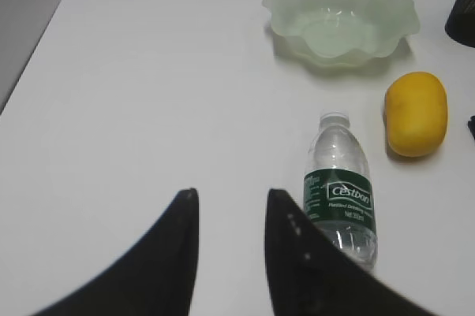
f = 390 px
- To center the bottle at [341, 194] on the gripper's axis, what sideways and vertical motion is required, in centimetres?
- Move 9.9 centimetres to the right and 11.4 centimetres down.
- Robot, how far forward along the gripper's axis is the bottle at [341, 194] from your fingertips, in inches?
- 7.5 inches ahead.
